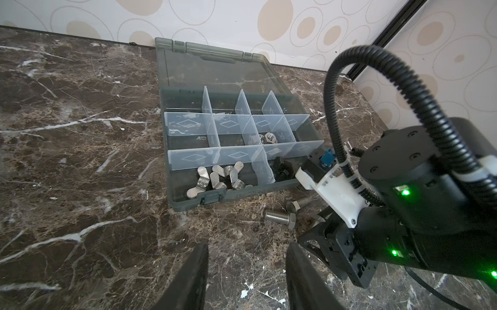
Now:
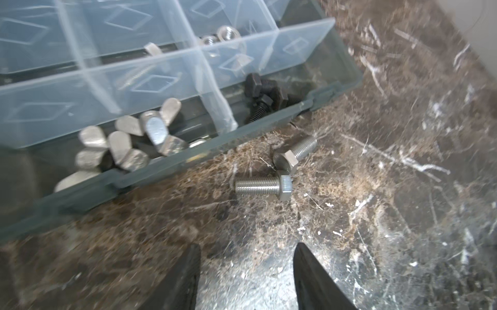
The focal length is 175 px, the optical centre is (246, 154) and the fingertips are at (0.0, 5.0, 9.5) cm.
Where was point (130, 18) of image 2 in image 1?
[230, 124]
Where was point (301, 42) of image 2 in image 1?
[306, 147]
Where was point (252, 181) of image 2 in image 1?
[274, 213]
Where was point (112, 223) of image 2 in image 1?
[202, 217]
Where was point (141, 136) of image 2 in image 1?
[224, 176]
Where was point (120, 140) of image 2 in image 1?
[214, 176]
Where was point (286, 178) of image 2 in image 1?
[293, 215]
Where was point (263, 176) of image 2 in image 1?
[280, 212]
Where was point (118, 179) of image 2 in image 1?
[222, 193]
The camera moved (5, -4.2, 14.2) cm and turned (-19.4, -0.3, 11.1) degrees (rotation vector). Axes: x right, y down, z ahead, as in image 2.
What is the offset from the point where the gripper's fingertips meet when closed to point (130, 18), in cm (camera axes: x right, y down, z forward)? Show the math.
Match in image 1: (230, 124)
Lens distortion: small
Without the rotation = (230, 124) rotated by (19.4, 0.3, -11.1) degrees = (217, 61)
Parallax in x = 217 − 130 = 87 px
Pixels from centre = 217 − 246 = -29 px
Depth = (focal length × move right − pixels from centre × move ahead) / parallax = (175 × 5 − (-29) × 14.2) / 87 = (875 − (-411.8)) / 87 = 1286.8 / 87 = 14.8 cm
Right of the camera ≈ -9.8 cm
Down from the camera ≈ -10.8 cm
From the fingertips = (right, down, depth) − fingertips = (-9.8, -10.8, 14.8) − (0.0, 5.0, 9.5) = (-9.8, -15.8, 5.3) cm
Is that point where the fingertips would close? no
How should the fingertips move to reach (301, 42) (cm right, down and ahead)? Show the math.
Match in image 1: (306, 147)
Lens distortion: small, but non-square pixels can throw off triangulation
Estimated depth ≈ 18.2 cm
Right of the camera ≈ 5.8 cm
Down from the camera ≈ -10.9 cm
From the fingertips = (right, down, depth) − fingertips = (5.8, -10.9, 18.2) − (0.0, 5.0, 9.5) = (5.8, -15.9, 8.7) cm
Is that point where the fingertips would close? no
